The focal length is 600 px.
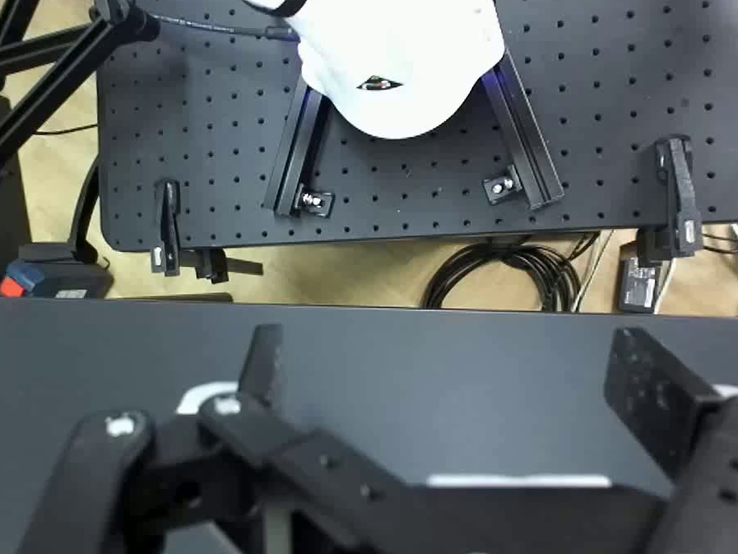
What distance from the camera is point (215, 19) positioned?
21.40 inches

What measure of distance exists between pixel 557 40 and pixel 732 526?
44.9 centimetres

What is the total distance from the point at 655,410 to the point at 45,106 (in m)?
0.530

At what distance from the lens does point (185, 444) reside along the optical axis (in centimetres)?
11.0

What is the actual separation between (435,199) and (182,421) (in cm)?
39.1

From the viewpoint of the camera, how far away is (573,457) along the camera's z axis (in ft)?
1.899

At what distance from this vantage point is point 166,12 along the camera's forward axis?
0.558 meters

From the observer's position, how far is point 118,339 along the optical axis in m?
0.686

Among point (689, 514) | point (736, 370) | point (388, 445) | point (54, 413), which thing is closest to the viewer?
point (689, 514)

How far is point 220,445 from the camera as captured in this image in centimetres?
10.7

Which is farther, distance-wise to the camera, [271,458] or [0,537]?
[0,537]

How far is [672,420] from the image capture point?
134 millimetres

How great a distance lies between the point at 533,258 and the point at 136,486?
79.7 centimetres

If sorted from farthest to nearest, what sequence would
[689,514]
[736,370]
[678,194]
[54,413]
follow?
[54,413] > [736,370] > [678,194] > [689,514]

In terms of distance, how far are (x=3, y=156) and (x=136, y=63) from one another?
0.146 metres

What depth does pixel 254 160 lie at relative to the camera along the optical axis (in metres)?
0.526

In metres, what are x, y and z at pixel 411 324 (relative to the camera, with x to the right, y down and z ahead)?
(0.043, 0.048, 0.612)

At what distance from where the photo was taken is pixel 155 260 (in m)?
0.538

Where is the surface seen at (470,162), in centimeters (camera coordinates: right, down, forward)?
(7.9, -9.0, 47.9)

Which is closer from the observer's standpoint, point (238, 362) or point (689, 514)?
point (689, 514)

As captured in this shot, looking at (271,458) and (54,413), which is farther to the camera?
(54,413)

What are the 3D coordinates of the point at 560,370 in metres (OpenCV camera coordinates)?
(0.181, 0.089, 0.582)
